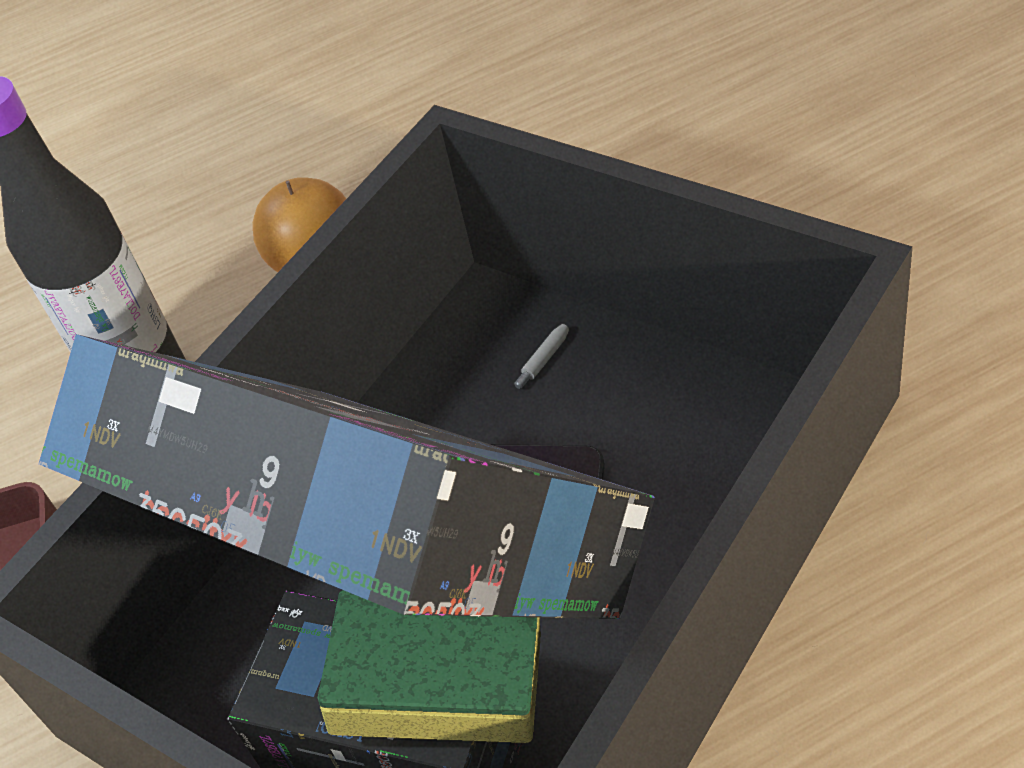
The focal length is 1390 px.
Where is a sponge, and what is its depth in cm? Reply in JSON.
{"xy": [429, 674], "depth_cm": 59.8}
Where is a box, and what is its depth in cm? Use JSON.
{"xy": [346, 489], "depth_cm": 50.6}
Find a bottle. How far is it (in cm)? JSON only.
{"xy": [71, 244], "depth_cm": 77.3}
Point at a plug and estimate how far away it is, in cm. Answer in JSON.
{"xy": [542, 355], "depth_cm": 84.2}
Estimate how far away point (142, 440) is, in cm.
56.2
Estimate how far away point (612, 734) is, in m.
0.561
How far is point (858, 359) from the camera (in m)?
0.689
